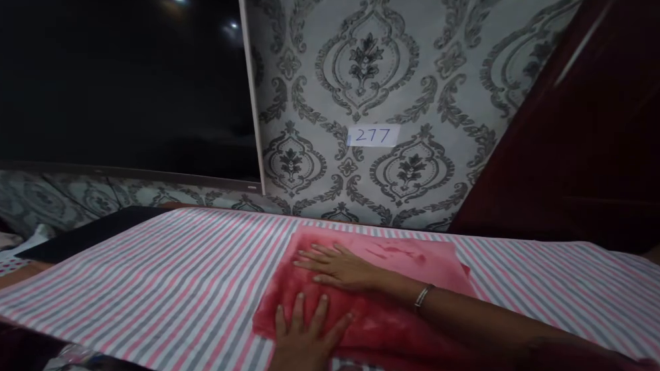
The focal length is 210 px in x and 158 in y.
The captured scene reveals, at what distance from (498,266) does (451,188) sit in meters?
0.283

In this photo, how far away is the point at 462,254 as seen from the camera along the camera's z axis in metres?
0.575

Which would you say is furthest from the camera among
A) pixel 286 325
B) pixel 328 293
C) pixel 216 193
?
pixel 216 193

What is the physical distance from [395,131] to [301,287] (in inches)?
20.95

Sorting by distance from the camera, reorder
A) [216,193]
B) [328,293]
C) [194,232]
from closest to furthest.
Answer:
[328,293]
[194,232]
[216,193]

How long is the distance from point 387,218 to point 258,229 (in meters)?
0.431

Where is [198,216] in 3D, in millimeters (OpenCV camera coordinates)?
(-442, 136, 659)

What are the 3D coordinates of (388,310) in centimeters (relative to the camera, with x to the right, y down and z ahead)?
(9.2, 25.7, 32.2)

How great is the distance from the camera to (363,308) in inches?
13.10

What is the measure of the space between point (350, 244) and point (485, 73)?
0.556 m

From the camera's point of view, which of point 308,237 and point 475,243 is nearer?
point 308,237

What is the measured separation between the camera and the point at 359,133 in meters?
0.607

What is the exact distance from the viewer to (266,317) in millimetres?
312

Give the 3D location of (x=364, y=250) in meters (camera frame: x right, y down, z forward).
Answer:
(0.077, 0.191, 0.474)

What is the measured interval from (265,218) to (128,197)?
67.0 centimetres

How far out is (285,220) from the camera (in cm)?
67.2

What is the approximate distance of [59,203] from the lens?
3.081ft

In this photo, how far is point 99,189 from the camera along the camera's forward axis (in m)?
0.821

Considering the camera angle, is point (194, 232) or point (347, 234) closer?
point (347, 234)

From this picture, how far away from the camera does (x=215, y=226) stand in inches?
24.12

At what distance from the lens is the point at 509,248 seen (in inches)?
24.59

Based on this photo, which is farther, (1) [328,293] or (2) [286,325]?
(1) [328,293]

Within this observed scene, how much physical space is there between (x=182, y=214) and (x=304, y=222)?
420 millimetres
